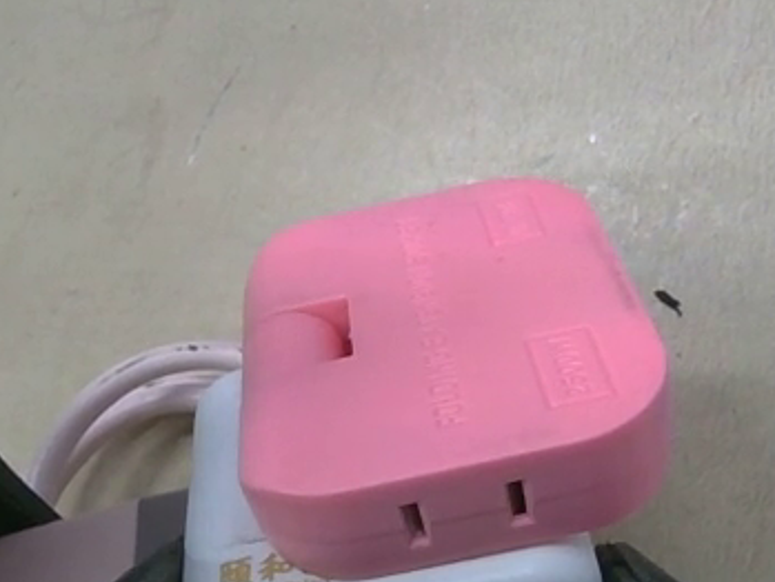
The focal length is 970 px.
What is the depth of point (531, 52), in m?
0.221
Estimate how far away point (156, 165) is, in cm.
27.2
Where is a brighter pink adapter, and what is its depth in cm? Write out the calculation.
Location: (456, 372)
Edges: (241, 419), (656, 333)
Apparent size = sqrt((656 - 241)^2 + (419 - 333)^2) = 424 px
Physical size ≈ 5.4 cm
Distance = focal length * physical size / apparent size = 970 * 5.4 / 424 = 12.4 cm
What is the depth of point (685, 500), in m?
0.186
